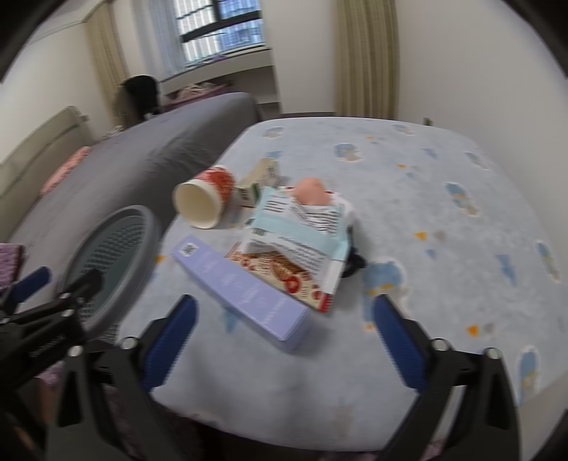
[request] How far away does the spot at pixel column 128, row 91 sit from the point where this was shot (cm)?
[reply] 118.9
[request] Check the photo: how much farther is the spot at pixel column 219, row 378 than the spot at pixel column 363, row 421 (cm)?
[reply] 3.9
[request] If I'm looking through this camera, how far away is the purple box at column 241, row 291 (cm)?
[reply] 16.9
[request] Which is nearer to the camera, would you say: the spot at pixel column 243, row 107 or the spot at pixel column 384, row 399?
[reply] spot at pixel column 384, row 399
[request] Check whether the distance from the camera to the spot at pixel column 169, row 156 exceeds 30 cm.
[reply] Yes
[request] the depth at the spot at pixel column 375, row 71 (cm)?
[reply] 122.5
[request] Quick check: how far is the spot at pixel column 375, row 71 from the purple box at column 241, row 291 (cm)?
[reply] 190.5
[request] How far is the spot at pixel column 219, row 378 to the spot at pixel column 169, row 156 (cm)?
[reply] 62.9
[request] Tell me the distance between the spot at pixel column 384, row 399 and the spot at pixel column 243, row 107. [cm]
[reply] 115.7
